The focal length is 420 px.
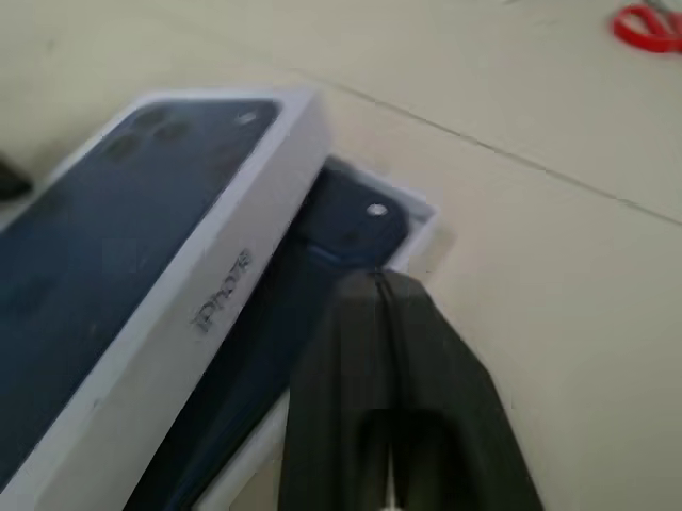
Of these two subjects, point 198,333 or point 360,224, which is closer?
point 198,333

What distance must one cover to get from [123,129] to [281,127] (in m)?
0.07

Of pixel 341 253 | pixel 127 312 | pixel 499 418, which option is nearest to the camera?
pixel 499 418

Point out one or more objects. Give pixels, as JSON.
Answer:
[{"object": "phone", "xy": [346, 217]}, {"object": "white box", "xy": [421, 229]}]

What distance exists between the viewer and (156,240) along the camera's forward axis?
12.0 centimetres

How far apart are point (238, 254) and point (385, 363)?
7.1 cm

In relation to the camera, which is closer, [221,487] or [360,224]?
[221,487]

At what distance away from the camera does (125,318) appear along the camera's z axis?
0.10m

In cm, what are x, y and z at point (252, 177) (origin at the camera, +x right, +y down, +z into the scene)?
(-2.5, -2.4, 12.8)

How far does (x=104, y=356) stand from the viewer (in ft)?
0.36

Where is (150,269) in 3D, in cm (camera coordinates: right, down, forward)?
(-5.0, 0.4, 11.3)

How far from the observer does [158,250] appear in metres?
0.12

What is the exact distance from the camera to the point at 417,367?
6.1 centimetres

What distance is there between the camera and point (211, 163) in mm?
134

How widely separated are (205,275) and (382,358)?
6.5 centimetres

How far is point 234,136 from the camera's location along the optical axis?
0.461 ft

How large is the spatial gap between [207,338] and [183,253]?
0.078ft

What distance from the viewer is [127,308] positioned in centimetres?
10.5
